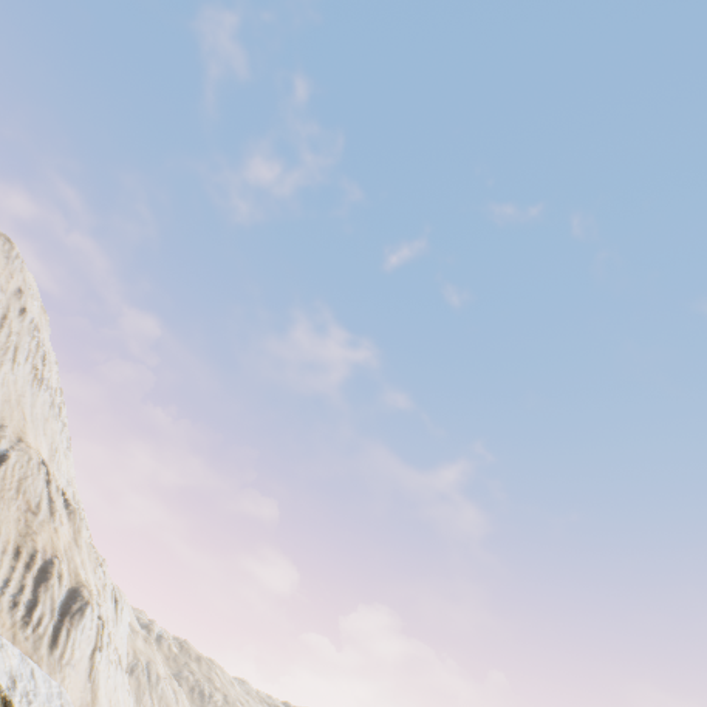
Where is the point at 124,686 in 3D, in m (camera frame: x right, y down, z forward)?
(-23.33, 35.00, 50.52)

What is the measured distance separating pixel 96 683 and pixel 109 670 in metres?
3.82

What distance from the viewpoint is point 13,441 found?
52.6 m

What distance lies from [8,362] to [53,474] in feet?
46.5

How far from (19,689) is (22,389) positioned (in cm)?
5401

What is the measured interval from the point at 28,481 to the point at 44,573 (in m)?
10.9

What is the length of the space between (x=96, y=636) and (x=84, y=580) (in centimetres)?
616

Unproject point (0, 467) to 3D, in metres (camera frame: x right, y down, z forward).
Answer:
(-30.77, 10.84, 46.85)

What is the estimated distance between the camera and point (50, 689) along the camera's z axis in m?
17.7

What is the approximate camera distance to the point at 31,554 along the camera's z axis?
42.2 meters

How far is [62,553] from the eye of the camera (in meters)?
46.3

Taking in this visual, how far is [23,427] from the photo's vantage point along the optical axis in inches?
2264

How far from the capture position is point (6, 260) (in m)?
72.7

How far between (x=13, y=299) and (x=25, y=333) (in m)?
4.54

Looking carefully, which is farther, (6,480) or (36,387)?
(36,387)

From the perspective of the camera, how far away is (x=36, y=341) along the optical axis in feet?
233

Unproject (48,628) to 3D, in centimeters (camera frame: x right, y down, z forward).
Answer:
(-2239, 2101, 3755)

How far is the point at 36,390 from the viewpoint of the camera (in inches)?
2620

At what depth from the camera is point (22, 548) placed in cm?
4210
